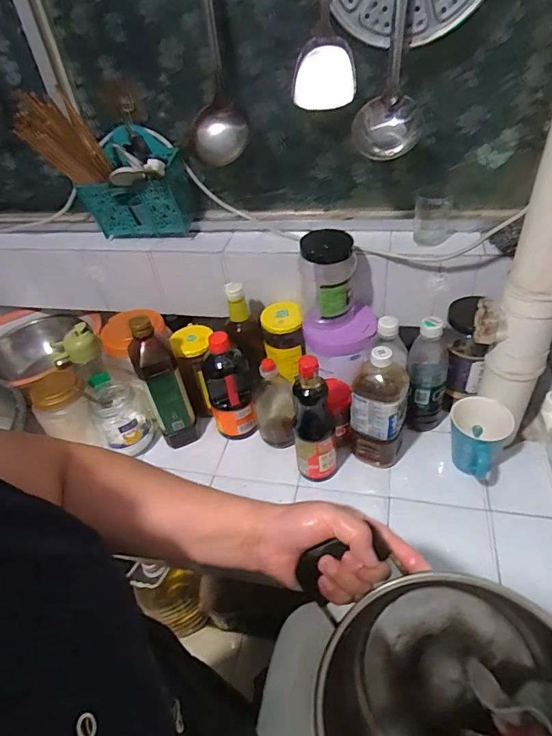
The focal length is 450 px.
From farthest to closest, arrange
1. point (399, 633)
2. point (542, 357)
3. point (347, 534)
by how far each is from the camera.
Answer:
point (542, 357) → point (399, 633) → point (347, 534)

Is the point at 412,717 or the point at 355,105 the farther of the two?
the point at 355,105

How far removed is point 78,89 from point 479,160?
686 mm

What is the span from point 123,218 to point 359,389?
1.821 feet

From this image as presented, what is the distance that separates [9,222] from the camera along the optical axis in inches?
38.85

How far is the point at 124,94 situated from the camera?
763 mm

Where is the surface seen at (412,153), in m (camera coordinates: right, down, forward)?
(0.225, -0.352, 0.736)

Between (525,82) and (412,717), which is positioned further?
(525,82)

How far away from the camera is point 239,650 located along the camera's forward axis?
1218 mm

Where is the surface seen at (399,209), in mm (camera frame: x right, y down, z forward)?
(221, -283, 802)

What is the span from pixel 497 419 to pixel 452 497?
5.59 inches

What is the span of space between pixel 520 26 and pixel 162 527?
2.520ft

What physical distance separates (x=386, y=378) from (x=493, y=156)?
0.392m

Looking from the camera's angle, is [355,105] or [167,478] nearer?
[167,478]

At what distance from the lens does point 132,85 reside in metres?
0.755

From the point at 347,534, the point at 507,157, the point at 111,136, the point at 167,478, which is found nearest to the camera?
the point at 347,534

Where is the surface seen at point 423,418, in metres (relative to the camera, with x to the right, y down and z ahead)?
(0.261, 0.089, 0.793)

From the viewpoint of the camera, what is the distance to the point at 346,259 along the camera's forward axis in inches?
26.99

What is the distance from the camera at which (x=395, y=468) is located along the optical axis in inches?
30.80

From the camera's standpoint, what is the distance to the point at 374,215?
2.628 ft

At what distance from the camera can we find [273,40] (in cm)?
69.4

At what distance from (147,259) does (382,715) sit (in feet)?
2.547

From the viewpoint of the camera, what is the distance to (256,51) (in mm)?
704
